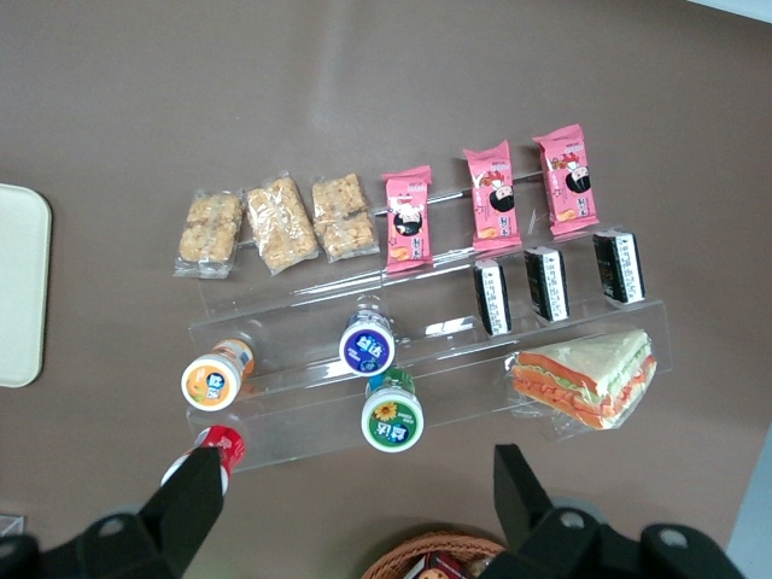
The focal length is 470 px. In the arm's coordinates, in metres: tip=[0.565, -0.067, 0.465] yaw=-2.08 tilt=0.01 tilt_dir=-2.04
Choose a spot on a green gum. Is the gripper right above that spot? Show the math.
Green gum: pixel (393, 416)
Going straight down, the gripper lands at: (381, 285)
Error right in the picture ≈ 0.012 m
Error up in the picture ≈ -0.089 m
Picture right, in the arm's axes = (cos(yaw), sin(yaw)) = (cos(-2.08), sin(-2.08)) = (-0.487, -0.873)
Picture up, in the arm's axes = (-sin(yaw), cos(yaw)) = (0.873, -0.487)
Move = error right × picture right + error up × picture up = 0.012 × (-0.487, -0.873) + (-0.089) × (0.873, -0.487) = (-0.084, 0.033) m
Target = tip + move = (0.565, -0.067) + (-0.084, 0.033) = (0.481, -0.034) m
Length of the move = √((-0.084)² + 0.033²) = 0.090 m
Lined up (within 0.02 m)? 0.090 ≥ 0.02, so no
